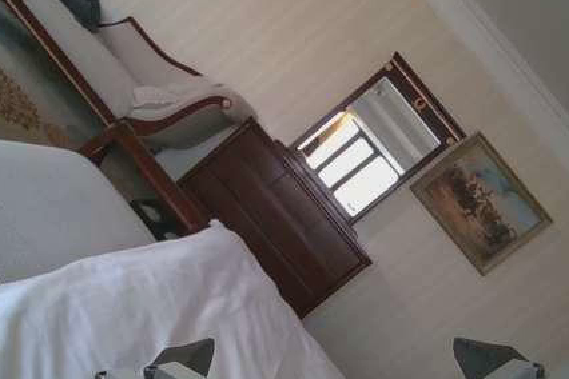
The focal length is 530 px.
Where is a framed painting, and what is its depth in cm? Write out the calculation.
Position in the image: (472, 194)
Opposite edges: (443, 158), (517, 247)
Span in pixels = √((517 - 443)² + (247 - 158)²) = 116 px
Actual span ≈ 81.2 cm
Depth = focal length × actual span / span in pixels = 530 × 81.2 / 116 = 371.0 cm
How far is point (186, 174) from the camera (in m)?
3.305
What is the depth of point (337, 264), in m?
3.275
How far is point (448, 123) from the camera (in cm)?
356.6
